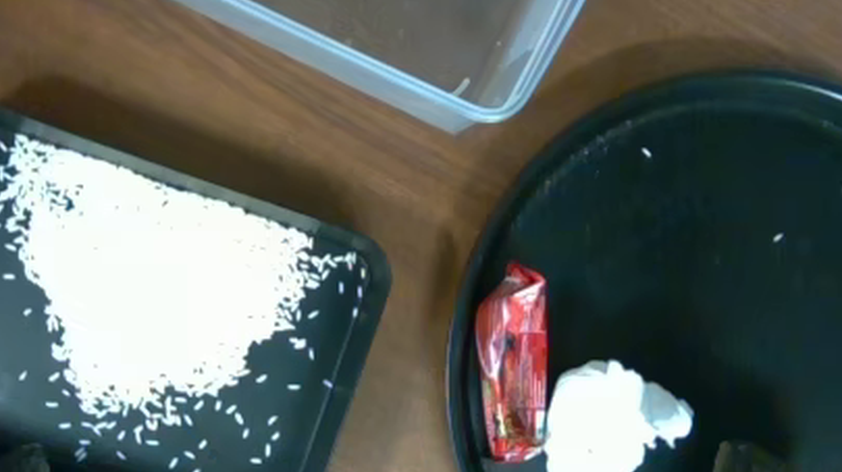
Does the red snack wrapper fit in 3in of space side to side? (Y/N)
Y
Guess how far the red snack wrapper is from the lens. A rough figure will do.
~15in
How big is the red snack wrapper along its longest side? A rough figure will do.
~4in
